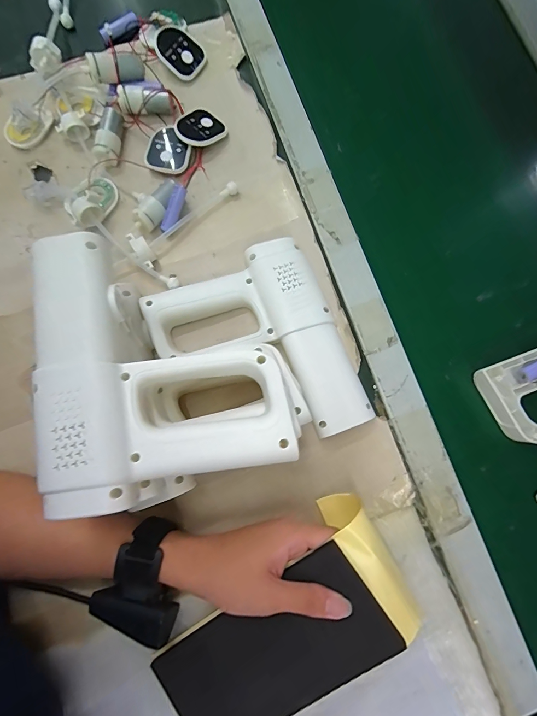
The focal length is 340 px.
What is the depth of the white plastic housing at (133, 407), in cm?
24.8
